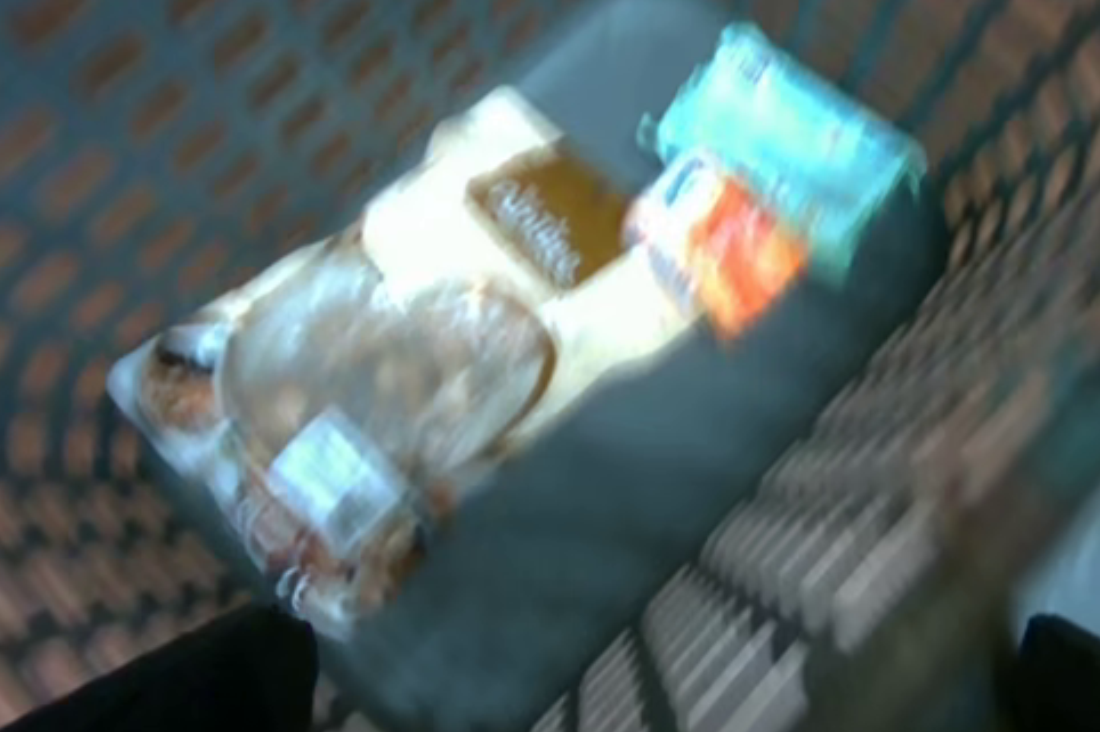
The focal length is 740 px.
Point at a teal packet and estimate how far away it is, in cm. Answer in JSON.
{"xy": [818, 153], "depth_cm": 34.2}
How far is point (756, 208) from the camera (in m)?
0.33
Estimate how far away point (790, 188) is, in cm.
33.7
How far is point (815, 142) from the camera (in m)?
0.34
